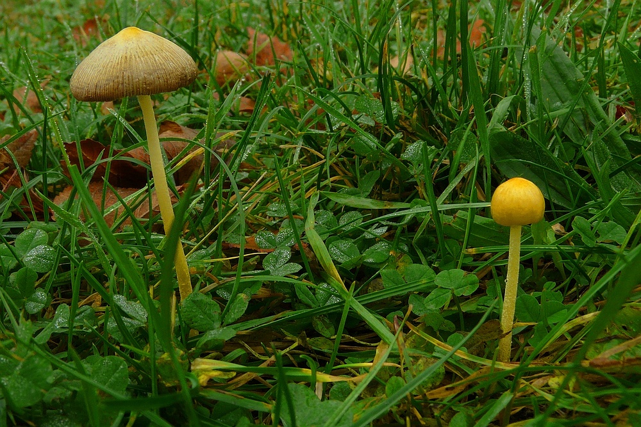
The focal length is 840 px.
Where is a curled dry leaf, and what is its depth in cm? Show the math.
Position in the image: (138, 155)
Edge pixels: (62, 166), (233, 145)
Size in the image = sqrt((233 - 62)^2 + (166 - 145)^2) = 172 px
True size: about 5.6 cm
Depth = focal length * true size / size in the image = 840 * 5.6 / 172 = 27.3 cm
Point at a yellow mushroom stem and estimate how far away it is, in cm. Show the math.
Position in the image: (163, 193)
Edge pixels: (141, 95), (186, 296)
Size in the image = sqrt((186 - 141)^2 + (296 - 95)^2) = 206 px
True size: about 5.0 cm
Depth = focal length * true size / size in the image = 840 * 5.0 / 206 = 20.4 cm
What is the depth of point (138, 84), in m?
0.188
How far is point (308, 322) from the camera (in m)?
0.212
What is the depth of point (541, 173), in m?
0.238
